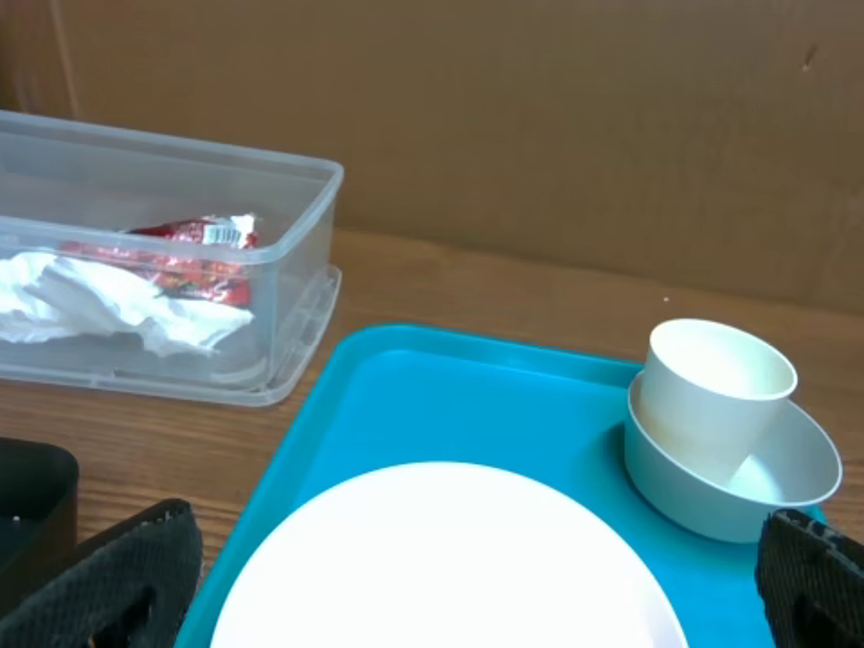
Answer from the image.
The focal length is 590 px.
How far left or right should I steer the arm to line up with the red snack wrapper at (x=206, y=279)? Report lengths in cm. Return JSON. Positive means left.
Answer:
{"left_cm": 15.1}
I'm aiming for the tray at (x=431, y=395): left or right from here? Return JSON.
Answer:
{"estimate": "left"}
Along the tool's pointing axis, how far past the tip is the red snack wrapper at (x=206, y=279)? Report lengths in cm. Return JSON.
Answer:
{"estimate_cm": 22.6}
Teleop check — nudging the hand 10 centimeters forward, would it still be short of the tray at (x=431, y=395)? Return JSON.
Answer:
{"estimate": true}
